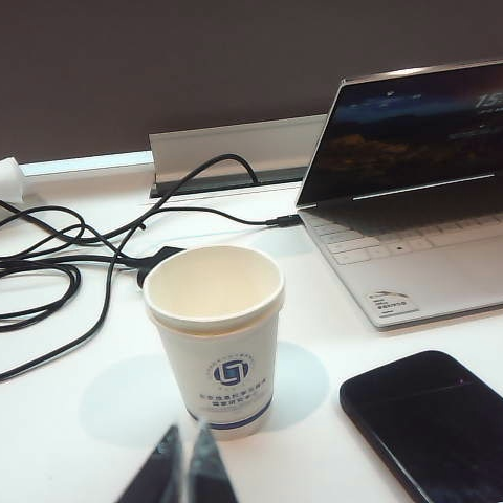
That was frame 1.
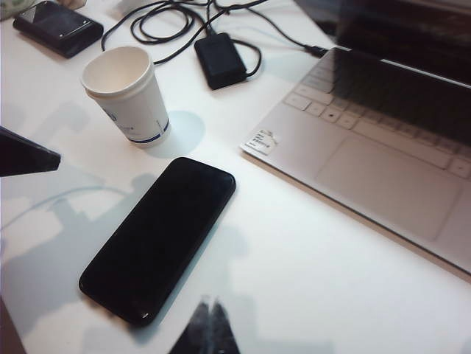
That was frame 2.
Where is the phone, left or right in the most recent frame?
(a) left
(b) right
a
